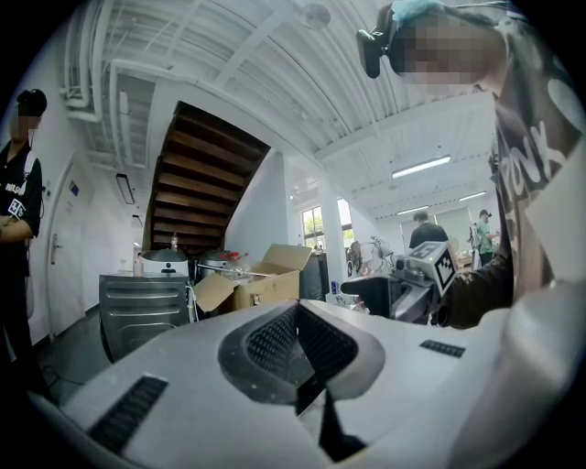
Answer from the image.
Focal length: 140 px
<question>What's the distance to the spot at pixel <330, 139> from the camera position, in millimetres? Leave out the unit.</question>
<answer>1820</answer>
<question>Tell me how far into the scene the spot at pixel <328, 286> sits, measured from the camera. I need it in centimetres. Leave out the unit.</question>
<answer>210.2</answer>
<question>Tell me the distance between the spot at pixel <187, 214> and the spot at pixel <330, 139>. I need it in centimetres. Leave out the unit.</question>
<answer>251.4</answer>
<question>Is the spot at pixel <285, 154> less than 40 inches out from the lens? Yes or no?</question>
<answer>No.</answer>
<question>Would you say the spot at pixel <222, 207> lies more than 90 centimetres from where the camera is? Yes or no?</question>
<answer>Yes.</answer>
